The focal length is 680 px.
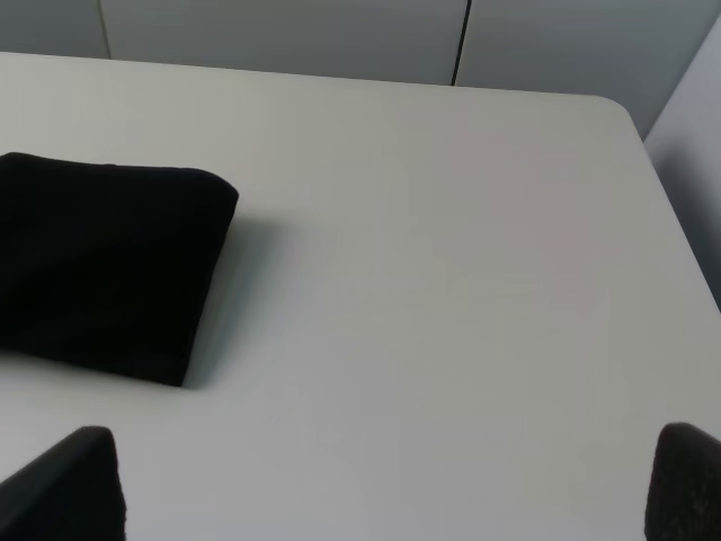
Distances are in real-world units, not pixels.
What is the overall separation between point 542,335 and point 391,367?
11.0cm

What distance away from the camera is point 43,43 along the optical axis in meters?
0.770

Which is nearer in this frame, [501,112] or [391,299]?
[391,299]

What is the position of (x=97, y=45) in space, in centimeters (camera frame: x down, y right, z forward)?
(-25.2, -29.6, 77.2)

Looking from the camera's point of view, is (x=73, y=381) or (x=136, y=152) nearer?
(x=73, y=381)

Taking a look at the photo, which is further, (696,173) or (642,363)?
(696,173)

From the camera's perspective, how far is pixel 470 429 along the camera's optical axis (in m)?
0.409

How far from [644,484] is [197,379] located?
0.876ft

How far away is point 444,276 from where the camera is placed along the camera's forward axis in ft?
1.615

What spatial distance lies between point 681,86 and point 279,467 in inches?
26.37

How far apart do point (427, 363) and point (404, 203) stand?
156mm

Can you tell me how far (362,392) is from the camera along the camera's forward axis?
16.39 inches

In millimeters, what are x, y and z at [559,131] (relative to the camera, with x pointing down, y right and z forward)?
(-133, 185, 652)

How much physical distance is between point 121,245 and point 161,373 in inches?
3.68

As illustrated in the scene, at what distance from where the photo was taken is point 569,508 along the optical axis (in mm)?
384

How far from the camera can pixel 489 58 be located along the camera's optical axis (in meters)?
0.779

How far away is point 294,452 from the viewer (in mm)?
386

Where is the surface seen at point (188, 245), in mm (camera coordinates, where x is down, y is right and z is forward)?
(-17, -115, 452)

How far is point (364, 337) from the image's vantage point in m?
0.445

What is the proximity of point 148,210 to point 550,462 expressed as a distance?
30.2cm

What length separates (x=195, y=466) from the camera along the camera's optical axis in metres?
0.374
